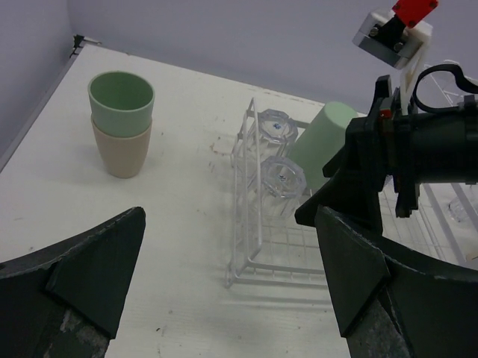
To bring the dish rack seen at (x=274, y=251) to the small tan cup seen at (x=123, y=154), is the motion to the right or to the left in the image?
left
are your jaws right of the green tumbler seen at (x=323, y=139)?
no
Considering only the vertical axis of the image, is the green tumbler seen at (x=323, y=139) down or up from the dish rack seen at (x=274, y=251)?
up
